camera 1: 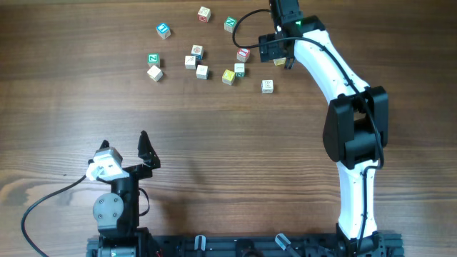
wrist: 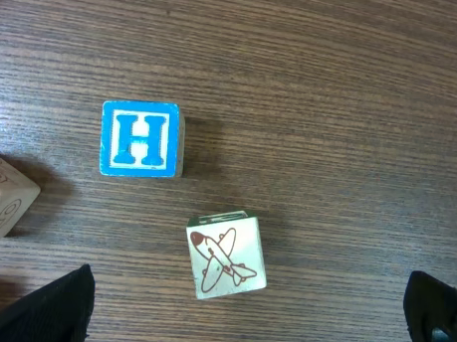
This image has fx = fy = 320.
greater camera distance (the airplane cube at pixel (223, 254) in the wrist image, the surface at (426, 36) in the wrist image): the surface at (426, 36) in the wrist image
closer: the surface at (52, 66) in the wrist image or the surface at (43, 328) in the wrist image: the surface at (43, 328) in the wrist image
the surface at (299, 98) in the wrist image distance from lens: 0.167 metres
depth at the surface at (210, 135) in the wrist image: 0.164 metres
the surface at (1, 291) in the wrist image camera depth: 0.158 metres
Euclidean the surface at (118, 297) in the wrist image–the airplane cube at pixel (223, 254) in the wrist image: 0.065 metres
